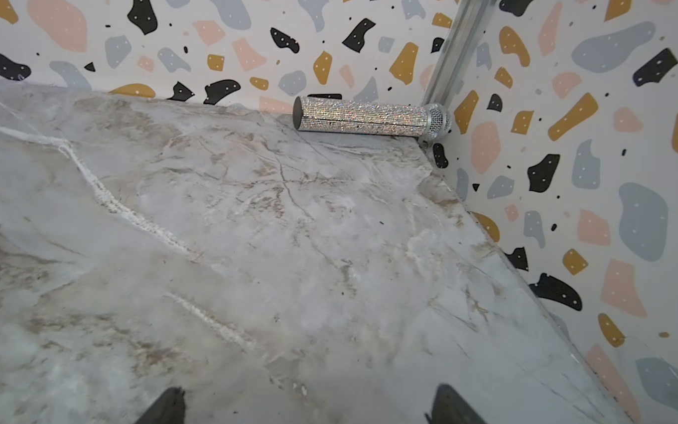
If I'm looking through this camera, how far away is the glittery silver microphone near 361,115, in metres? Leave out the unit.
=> 0.429
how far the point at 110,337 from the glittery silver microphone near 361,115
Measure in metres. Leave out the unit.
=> 0.346
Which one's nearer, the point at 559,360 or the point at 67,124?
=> point at 559,360
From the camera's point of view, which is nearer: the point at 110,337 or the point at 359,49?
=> point at 110,337
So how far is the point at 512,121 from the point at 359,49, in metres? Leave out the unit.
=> 0.214
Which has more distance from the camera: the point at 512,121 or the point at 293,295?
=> point at 512,121
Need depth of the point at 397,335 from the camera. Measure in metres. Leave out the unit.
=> 0.237
